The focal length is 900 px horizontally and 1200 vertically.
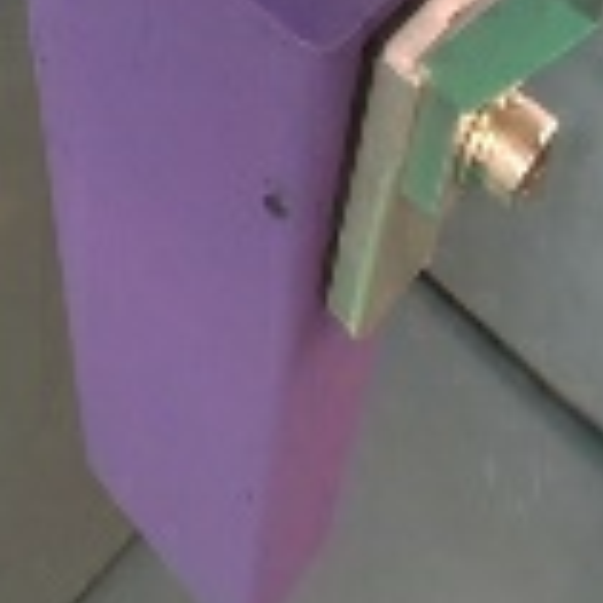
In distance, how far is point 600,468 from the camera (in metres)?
0.509

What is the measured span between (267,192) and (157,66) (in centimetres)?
2.2

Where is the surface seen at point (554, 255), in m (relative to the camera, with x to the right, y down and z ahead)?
(0.136, -0.019, 0.520)

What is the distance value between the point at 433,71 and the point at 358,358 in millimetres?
78

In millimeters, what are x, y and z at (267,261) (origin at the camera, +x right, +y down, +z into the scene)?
(-6, -5, 139)

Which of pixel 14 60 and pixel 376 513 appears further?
pixel 376 513

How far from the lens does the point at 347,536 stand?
0.472 metres

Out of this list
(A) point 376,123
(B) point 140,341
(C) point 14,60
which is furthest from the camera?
(C) point 14,60

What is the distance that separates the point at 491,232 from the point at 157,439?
0.364 meters

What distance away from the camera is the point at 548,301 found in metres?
0.521

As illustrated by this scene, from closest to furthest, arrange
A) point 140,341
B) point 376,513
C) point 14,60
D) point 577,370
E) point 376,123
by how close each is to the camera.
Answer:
point 376,123 → point 140,341 → point 14,60 → point 376,513 → point 577,370

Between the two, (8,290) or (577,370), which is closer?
(8,290)

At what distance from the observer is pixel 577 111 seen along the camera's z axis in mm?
516

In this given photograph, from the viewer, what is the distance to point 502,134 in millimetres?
112

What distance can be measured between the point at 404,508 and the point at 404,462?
0.82 inches

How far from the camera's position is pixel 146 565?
17.77 inches

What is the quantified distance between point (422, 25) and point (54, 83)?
0.070 metres

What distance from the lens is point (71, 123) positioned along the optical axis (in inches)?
6.15

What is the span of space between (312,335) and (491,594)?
0.342 m

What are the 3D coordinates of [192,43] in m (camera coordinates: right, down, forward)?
(-0.015, -0.027, 0.123)

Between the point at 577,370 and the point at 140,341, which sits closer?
the point at 140,341

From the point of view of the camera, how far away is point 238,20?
11.4 cm

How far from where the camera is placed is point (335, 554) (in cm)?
46.8
